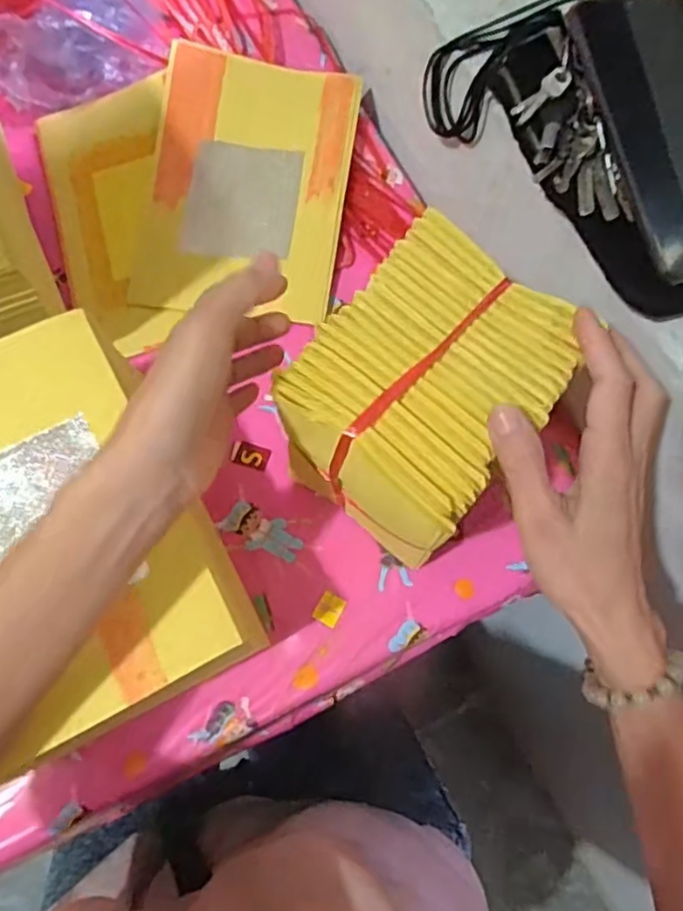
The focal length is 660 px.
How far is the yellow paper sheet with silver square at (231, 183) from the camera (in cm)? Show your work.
Opposite edges: (231, 54), (183, 312)
True size ≈ 21.6 cm
Apparent size = √((231 − 183)² + (312 − 54)²) = 262 px
Distance = focal length × true size ÷ apparent size = 660 × 21.6 ÷ 262 = 54.4 cm
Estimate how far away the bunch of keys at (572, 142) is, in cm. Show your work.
Opposite edges: (564, 39), (633, 223)
True size ≈ 11.4 cm
Apparent size = √((633 − 564)² + (223 − 39)²) = 197 px
Distance = focal length × true size ÷ apparent size = 660 × 11.4 ÷ 197 = 38.2 cm
